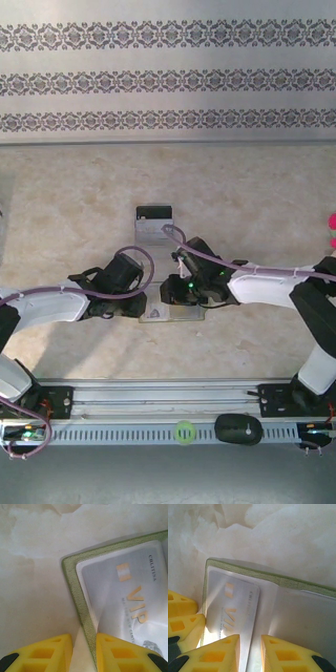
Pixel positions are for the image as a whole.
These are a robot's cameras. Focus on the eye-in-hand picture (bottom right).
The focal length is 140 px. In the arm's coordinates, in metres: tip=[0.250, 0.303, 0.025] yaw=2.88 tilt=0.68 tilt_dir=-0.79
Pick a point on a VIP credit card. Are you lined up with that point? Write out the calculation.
VIP credit card: at (231, 605)
Spot straight below the gripper: (258, 635)
Gap right in the picture ≈ -0.026 m
Gap up in the picture ≈ 0.019 m
Picture right, in the arm's axes = (cos(yaw), sin(yaw)) = (cos(2.88), sin(2.88)) = (-0.966, 0.259)
Picture up, in the arm's axes = (-sin(yaw), cos(yaw)) = (-0.259, -0.966)
Move = gap right · picture right + gap up · picture up = -0.026 · (-0.966, 0.259) + 0.019 · (-0.259, -0.966) = (0.020, -0.025) m
Target = tip + move = (0.250, 0.303) + (0.020, -0.025) = (0.270, 0.278) m
Length of the move = √(0.020² + (-0.025)²) = 0.032 m
Lined up (within 0.02 m)? 0.032 ≥ 0.02, so no
